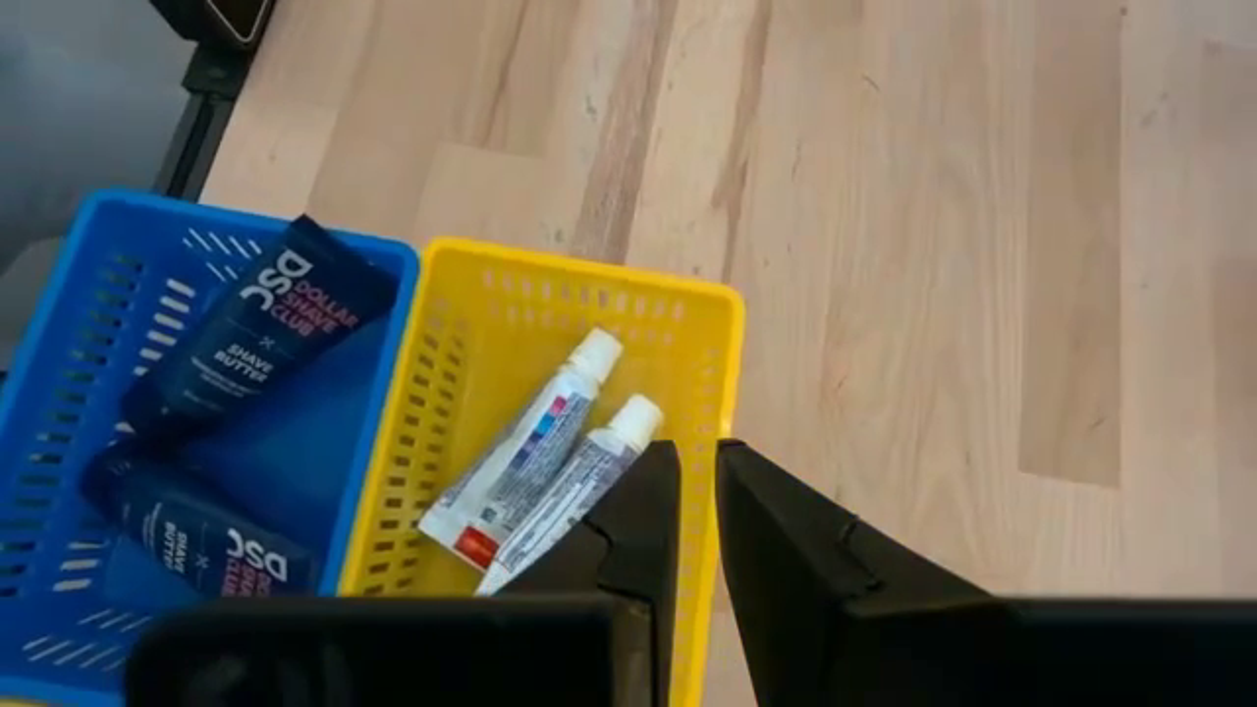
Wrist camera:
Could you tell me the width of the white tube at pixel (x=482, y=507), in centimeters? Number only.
2.5
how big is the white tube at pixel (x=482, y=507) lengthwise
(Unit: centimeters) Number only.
9.9
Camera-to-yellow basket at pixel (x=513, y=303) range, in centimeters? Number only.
24.4
